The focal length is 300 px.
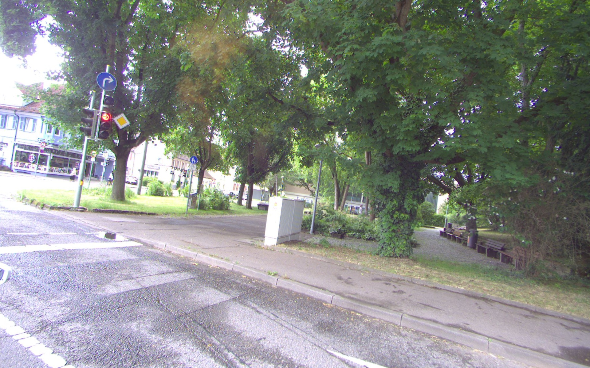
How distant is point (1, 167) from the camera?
118ft

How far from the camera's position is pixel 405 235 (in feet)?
27.9

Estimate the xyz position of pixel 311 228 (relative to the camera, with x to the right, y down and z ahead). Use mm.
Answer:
(729, 1681, 14661)

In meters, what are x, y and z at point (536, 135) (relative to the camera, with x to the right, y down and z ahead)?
(5.54, -1.27, 6.99)

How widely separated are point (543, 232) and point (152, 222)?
37.6 ft

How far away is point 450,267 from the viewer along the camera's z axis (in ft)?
28.3

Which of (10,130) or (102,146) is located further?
(10,130)

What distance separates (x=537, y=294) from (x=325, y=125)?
19.7ft

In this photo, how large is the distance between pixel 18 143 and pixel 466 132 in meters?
46.9

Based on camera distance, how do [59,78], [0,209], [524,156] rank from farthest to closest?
[59,78] → [0,209] → [524,156]

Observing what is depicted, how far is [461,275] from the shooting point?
778cm

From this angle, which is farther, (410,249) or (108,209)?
(108,209)

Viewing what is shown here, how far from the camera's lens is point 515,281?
7.55m

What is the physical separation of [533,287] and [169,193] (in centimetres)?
3162

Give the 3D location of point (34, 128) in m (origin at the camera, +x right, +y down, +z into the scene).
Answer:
(-31.68, -7.36, 36.65)

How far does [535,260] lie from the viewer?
7.97 meters

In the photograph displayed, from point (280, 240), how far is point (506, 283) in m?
5.79

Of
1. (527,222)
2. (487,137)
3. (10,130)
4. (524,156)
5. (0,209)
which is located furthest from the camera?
(10,130)

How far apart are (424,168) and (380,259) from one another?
2.71 m

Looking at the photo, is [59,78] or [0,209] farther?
[59,78]

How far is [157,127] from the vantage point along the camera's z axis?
47.6 ft

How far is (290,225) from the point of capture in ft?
30.3

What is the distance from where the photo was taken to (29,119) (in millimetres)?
37018
